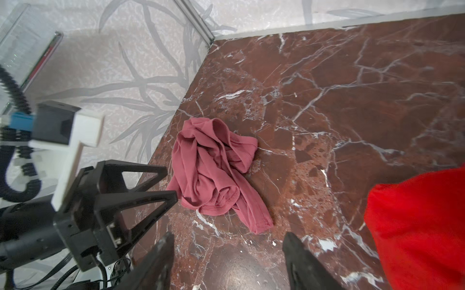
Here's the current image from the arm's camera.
The approach-axis offset between the TCP and the dusty rose cloth located at (212, 153) is 0.281 m.
The approach-axis offset between the TCP and the red cloth located at (415, 210) is 0.057 m.
The dusty rose cloth located at (212, 153) is positioned to the gripper's left.
Relative to my fingers, the red cloth located at (415, 210) is on my right.
